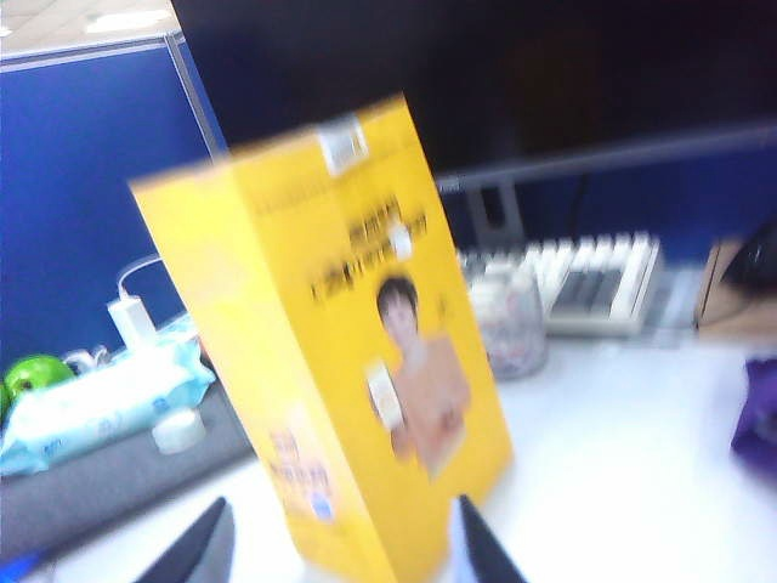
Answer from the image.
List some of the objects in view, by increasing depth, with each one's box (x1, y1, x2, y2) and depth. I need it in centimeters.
- yellow box: [134, 98, 511, 583]; 28.3 cm
- clear glass jar: [463, 256, 546, 380]; 51.9 cm
- black monitor: [174, 0, 777, 172]; 53.2 cm
- white round cap: [152, 408, 206, 454]; 54.2 cm
- white keyboard: [460, 233, 662, 335]; 56.9 cm
- light blue tissue pack: [0, 327, 215, 475]; 57.4 cm
- green toy: [4, 355, 74, 404]; 69.9 cm
- white charger: [107, 255, 161, 351]; 79.8 cm

